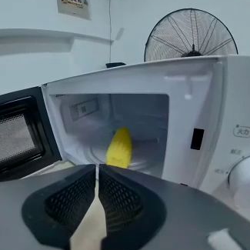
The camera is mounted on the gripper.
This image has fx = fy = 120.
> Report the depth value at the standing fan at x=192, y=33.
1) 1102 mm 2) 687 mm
2
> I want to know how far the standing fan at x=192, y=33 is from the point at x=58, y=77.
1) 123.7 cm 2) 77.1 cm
1
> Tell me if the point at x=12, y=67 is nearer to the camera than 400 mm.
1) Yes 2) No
2
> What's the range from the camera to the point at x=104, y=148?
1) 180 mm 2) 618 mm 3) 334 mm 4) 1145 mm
3
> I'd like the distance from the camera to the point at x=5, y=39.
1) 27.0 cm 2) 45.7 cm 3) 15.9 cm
2
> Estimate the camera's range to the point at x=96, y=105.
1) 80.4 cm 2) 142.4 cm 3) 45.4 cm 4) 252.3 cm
3
